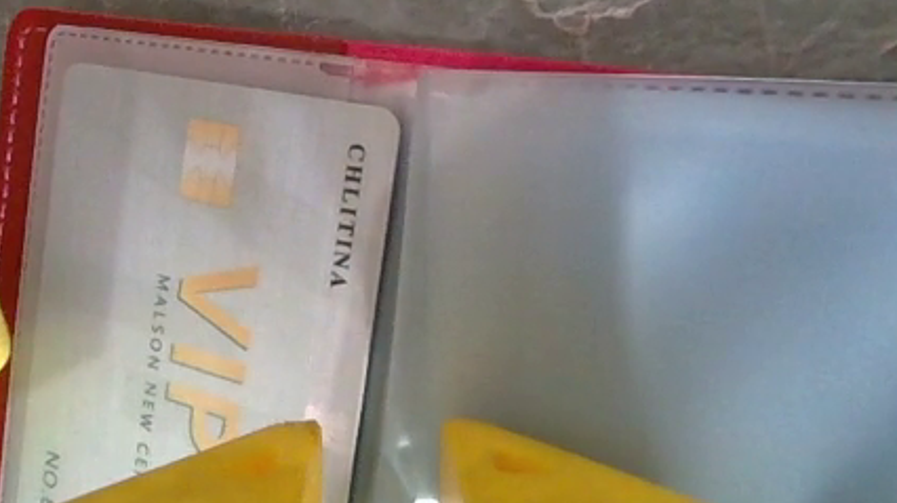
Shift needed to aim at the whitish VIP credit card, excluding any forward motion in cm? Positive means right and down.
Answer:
-2.3, -1.5
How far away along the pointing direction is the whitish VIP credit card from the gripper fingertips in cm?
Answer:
2.5
